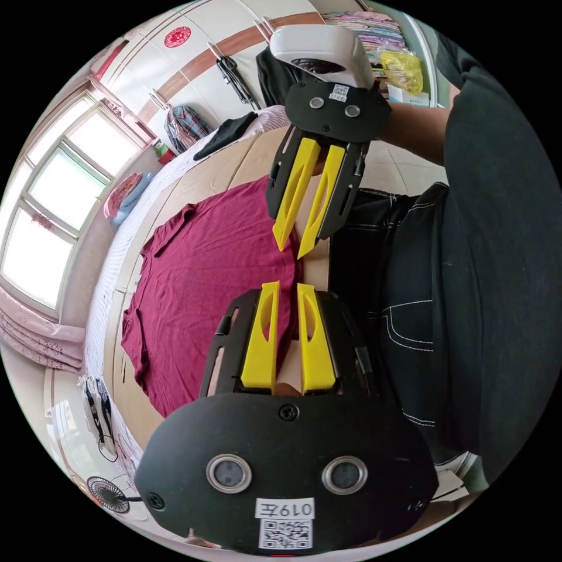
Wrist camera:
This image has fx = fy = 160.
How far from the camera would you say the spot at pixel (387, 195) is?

Roughly 13.8 inches.

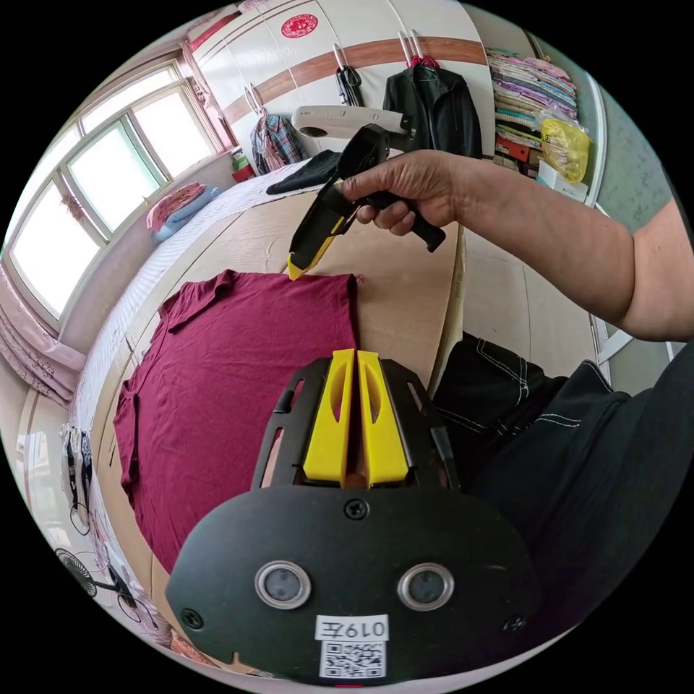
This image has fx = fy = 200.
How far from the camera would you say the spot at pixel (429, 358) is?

Roughly 11.5 inches.

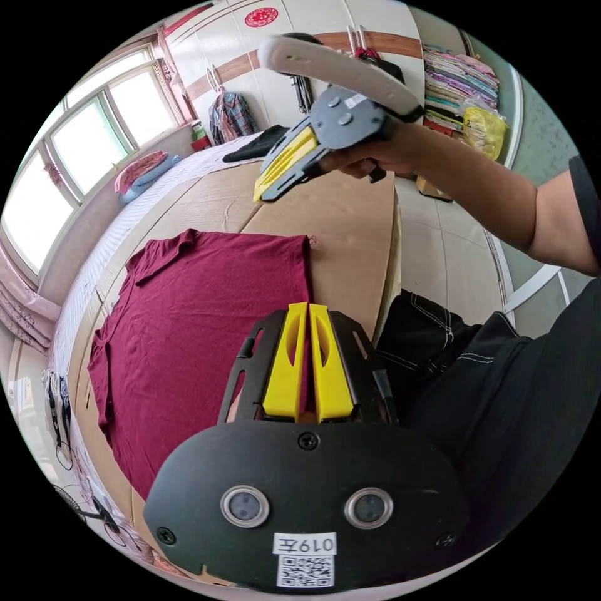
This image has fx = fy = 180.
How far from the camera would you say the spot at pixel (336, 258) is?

Roughly 14.3 inches.

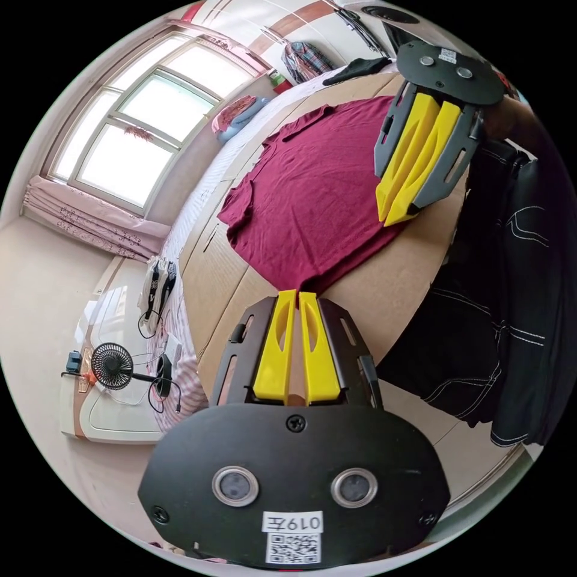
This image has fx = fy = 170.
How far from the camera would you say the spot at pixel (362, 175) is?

Roughly 11.9 inches.

